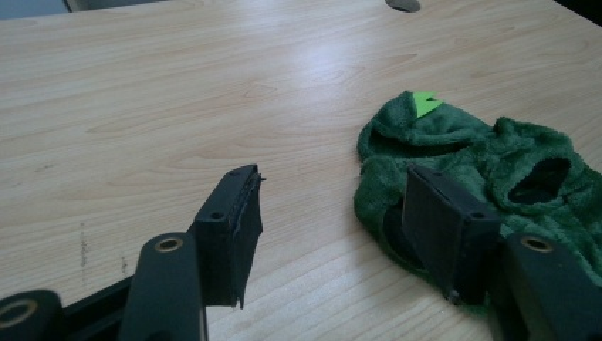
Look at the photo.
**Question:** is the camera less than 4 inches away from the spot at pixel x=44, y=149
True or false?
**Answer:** false

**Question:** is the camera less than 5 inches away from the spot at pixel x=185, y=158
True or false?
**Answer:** false

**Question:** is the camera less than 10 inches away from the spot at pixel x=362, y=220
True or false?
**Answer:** true

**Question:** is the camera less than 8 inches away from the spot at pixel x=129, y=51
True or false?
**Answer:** false

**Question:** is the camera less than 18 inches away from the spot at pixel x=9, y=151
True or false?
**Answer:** true

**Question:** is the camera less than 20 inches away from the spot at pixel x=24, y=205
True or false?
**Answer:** true

